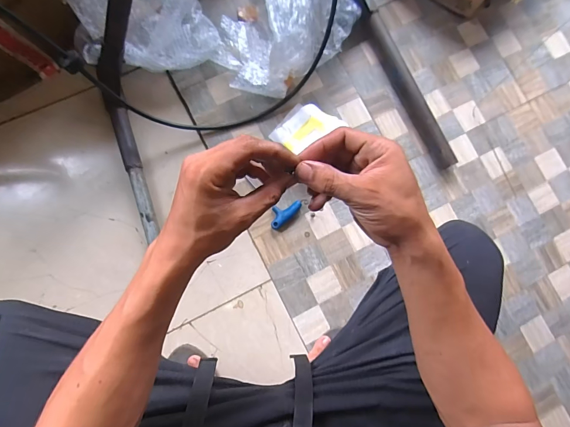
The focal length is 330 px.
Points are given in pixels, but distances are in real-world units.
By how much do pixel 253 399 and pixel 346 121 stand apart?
0.65m

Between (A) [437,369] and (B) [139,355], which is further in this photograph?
(A) [437,369]

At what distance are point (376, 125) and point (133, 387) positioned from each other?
75.0cm

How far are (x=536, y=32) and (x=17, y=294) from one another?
140.4 cm

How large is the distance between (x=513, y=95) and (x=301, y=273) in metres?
0.71

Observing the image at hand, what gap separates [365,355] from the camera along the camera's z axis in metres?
0.46

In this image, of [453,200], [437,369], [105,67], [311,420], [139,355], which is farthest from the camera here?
[453,200]

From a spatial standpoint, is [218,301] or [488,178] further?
[488,178]

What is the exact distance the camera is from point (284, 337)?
74.0cm

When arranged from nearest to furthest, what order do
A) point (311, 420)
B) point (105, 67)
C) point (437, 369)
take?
point (437, 369) → point (311, 420) → point (105, 67)

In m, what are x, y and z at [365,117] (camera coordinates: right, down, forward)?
(0.201, -0.240, 0.836)

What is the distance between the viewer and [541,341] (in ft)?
2.58

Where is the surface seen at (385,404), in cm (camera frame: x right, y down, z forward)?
(12.5, 23.8, 41.6)

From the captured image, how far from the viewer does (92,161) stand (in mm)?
772

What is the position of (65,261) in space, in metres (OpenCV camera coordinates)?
(-0.486, 0.107, 0.737)

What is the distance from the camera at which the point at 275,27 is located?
2.415ft

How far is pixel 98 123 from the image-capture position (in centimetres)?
80.6

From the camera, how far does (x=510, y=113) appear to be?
2.808 feet

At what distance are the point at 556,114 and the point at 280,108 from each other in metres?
0.72

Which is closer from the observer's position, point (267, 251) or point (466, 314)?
point (466, 314)

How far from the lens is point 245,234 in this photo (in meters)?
0.76

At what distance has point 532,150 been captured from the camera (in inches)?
33.50

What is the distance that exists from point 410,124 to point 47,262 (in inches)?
35.66
